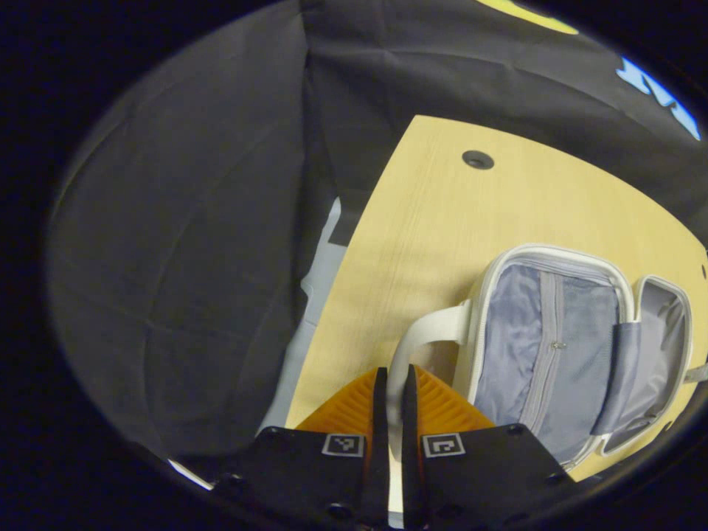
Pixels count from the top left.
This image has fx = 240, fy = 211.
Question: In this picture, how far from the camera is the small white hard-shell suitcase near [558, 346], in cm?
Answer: Estimated at 17.3 centimetres.

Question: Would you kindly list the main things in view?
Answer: Gripper, white-and-grey case, pale wooden table, dark fabric

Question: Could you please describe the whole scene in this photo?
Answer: A gripper with black and orange fingers is at the handle of a white-trimmed case with a grey lining, which lies on a pale wooden surface. Dark fabric fills the background, with some yellow and light blue markings near the top.

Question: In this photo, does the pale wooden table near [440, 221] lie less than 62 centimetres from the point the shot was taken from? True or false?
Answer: True.

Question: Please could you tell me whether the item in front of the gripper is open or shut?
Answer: Open

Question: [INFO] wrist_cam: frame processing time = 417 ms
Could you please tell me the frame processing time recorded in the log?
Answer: The recorded frame processing time is 417 ms.

